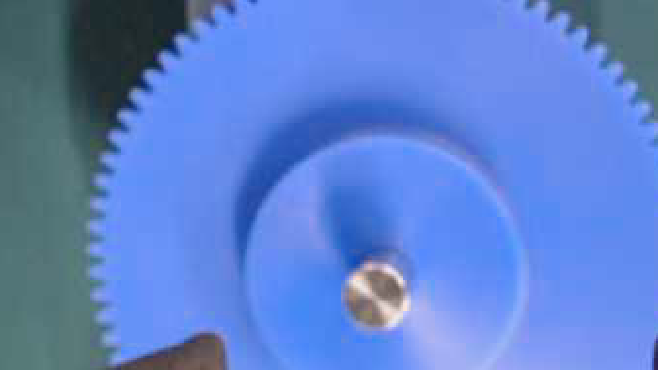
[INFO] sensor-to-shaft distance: 23.6 cm
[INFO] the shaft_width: 1.3 cm
